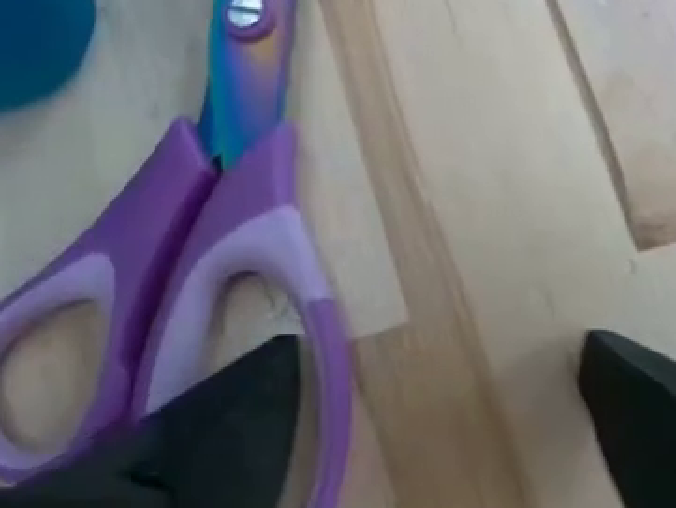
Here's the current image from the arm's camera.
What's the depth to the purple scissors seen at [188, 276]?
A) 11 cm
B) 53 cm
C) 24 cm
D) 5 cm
A
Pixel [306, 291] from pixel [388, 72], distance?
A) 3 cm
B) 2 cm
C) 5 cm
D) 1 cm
C
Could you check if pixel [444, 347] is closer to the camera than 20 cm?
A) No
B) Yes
B
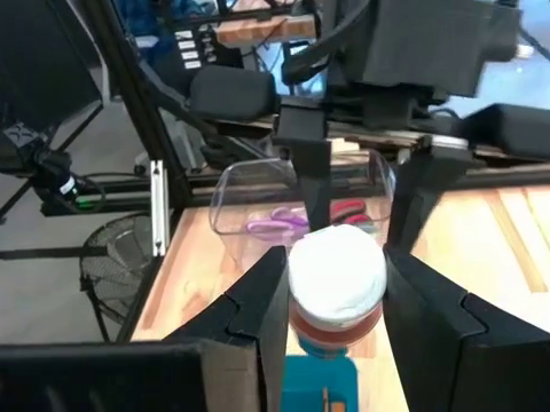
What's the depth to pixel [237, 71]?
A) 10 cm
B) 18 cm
B
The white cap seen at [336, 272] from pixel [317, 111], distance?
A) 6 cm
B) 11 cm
B
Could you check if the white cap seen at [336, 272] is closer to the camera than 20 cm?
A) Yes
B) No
A
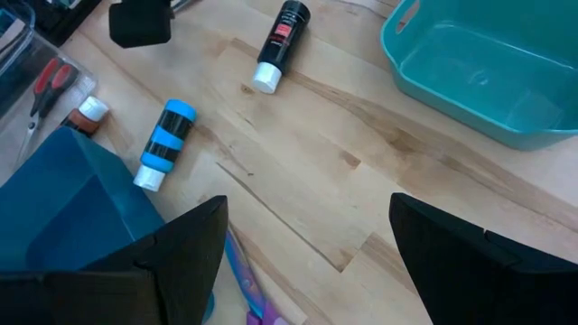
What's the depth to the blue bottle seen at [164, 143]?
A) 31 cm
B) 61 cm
A
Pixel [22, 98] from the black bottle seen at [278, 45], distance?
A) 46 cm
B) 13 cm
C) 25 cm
A
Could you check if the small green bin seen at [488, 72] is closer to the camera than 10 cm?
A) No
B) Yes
A
